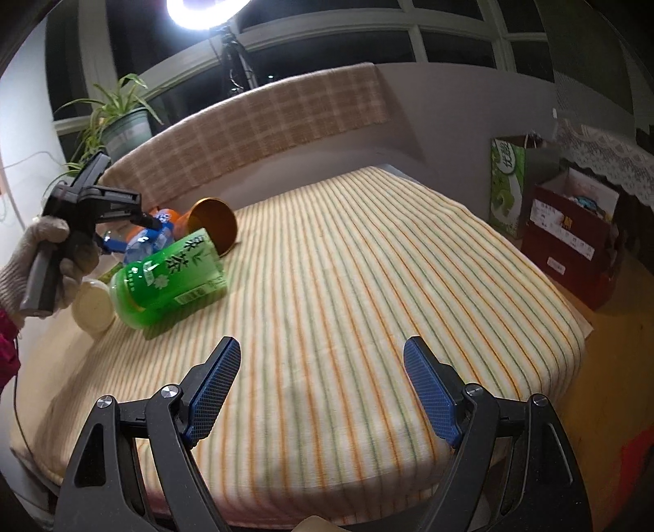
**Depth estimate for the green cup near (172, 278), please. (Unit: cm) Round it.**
around 20 centimetres

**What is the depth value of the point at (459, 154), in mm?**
around 474 millimetres

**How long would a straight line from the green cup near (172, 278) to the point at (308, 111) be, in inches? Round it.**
around 14 inches

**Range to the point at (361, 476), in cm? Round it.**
around 9 centimetres

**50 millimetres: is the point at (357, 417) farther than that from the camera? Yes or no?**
yes

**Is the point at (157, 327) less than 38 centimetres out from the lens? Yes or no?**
yes

